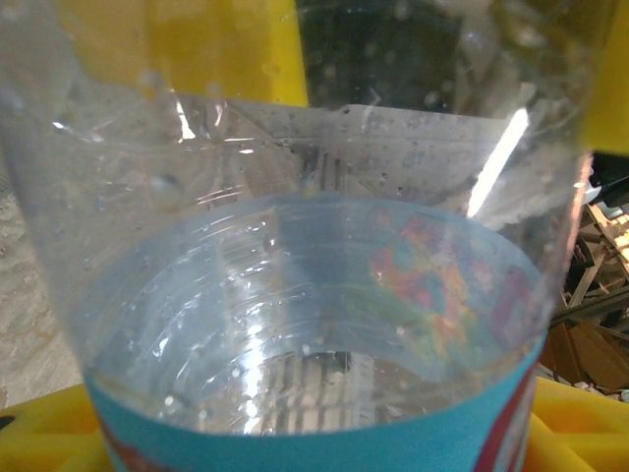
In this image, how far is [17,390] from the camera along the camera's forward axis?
0.879 feet

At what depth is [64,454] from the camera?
2.32 inches

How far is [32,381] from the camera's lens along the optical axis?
0.276 meters

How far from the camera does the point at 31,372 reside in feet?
0.914

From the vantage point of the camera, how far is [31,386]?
0.274 metres

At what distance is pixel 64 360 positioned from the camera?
0.969 ft

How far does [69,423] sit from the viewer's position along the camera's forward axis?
68 mm

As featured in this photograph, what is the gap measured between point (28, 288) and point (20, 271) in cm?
1.5

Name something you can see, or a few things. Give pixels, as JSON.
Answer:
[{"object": "bottle", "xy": [314, 295]}]

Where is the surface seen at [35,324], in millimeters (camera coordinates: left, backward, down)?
(219, -295, 68)

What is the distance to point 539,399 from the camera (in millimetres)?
71

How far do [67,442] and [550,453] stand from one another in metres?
0.072

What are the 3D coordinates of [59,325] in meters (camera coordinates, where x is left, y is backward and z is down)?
(0.204, -0.299, 0.070)
